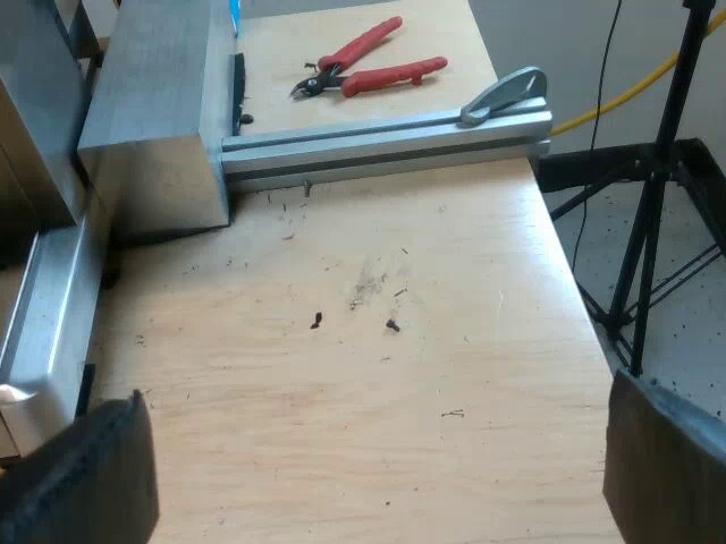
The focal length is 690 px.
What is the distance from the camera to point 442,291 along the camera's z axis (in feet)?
1.461

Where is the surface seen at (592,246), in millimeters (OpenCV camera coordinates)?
(507, -87, 1606)

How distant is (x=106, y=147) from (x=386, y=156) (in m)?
0.196

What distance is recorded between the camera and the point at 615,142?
1628 millimetres

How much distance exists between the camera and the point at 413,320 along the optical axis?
43.1 cm

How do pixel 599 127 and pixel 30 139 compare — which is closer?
pixel 30 139

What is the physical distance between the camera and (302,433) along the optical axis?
1.252ft

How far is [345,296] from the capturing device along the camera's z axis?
44.9cm

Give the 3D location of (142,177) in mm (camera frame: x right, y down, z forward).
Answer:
(-151, -70, 458)

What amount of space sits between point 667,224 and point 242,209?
53.93 inches

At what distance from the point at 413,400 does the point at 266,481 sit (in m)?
0.091

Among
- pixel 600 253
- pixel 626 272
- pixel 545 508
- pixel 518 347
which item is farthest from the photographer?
pixel 600 253

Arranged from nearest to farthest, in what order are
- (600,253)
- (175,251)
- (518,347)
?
1. (518,347)
2. (175,251)
3. (600,253)

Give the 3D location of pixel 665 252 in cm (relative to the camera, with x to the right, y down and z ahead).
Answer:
(66.1, -7.2, 157.9)

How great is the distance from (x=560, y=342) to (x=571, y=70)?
3.765ft

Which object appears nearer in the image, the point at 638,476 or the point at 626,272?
the point at 638,476

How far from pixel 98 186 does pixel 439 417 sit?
0.878ft

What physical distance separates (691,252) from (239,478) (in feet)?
4.755

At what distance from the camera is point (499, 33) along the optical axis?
4.387 feet

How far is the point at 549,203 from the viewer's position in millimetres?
1693

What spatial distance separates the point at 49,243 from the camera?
1.377ft

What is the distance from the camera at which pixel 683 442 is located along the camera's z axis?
0.292 feet
